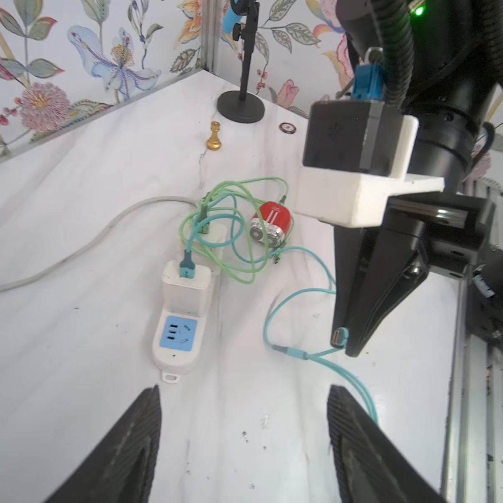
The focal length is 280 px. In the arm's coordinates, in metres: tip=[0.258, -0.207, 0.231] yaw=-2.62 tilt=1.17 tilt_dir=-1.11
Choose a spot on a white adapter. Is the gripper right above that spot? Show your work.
White adapter: pixel (187, 292)
Where the gripper would land: (211, 465)
Offset right in the image ≈ -0.037 m
Offset up in the image ≈ 0.123 m
Image right, in the arm's axes = (cos(yaw), sin(yaw)) = (cos(-2.62), sin(-2.62)) = (-0.867, -0.498)
Image up, in the arm's axes = (-sin(yaw), cos(yaw)) = (0.498, -0.867)
Move = offset right × image right + offset up × image up = -0.037 × (-0.867, -0.498) + 0.123 × (0.498, -0.867) = (0.093, -0.088) m
Goal = tip + move = (0.258, -0.207) + (0.093, -0.088) = (0.351, -0.295) m
Length of the move = √(0.093² + (-0.088)²) = 0.128 m
Lined up (within 0.02 m)? 0.128 ≥ 0.02, so no
